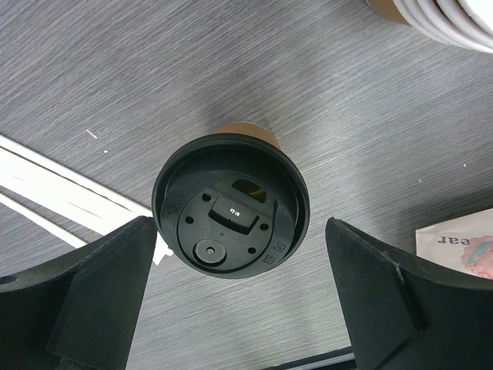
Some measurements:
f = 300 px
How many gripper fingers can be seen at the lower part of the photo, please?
Two fingers.
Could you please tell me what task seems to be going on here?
The gripper seems to be handling a lidded cup, perhaps picking it up or fitting its lid.
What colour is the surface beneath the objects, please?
The surface is grey.
